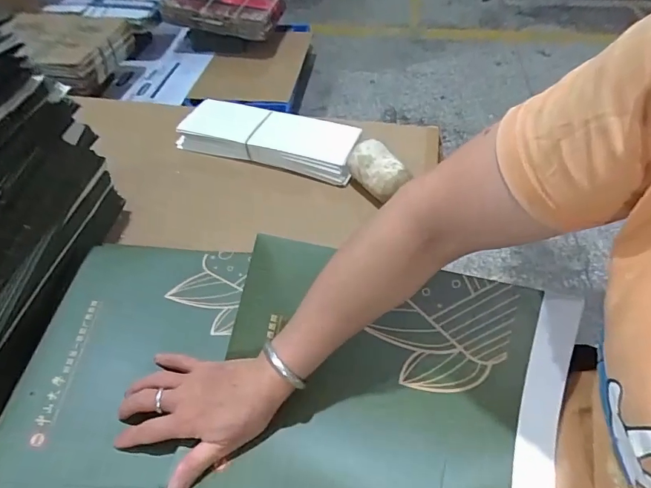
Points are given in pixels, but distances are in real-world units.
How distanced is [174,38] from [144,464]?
6.669 feet

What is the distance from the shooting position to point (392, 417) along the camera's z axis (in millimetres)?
392

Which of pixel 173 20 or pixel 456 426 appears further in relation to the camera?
pixel 173 20

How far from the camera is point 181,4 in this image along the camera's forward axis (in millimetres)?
1751

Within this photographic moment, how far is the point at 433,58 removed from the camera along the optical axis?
2378 mm

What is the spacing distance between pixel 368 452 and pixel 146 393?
0.696 ft

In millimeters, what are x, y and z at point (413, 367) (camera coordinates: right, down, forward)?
(84, 118, 407)

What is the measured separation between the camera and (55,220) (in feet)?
1.621

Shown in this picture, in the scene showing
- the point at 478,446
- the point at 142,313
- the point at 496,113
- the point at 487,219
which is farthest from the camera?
the point at 496,113

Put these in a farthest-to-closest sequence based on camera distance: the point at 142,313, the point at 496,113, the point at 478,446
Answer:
1. the point at 496,113
2. the point at 142,313
3. the point at 478,446

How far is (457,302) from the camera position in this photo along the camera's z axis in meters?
0.400

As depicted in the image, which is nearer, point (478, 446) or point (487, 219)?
point (487, 219)

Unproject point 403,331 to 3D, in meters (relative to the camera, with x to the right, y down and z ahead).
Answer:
(0.075, 0.085, 0.413)

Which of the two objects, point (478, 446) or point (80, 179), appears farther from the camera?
point (80, 179)

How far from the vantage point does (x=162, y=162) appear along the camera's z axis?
25.79 inches

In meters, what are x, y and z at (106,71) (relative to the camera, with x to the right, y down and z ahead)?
(-0.845, -0.666, 1.651)

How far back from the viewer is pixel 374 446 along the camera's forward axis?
38.0cm

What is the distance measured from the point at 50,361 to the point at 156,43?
1.958m

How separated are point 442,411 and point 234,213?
415 millimetres

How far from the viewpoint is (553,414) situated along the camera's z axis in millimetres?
373

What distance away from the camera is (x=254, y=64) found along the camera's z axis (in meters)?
2.090

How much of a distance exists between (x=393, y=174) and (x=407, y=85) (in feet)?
6.029

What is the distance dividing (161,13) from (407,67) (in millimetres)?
1231
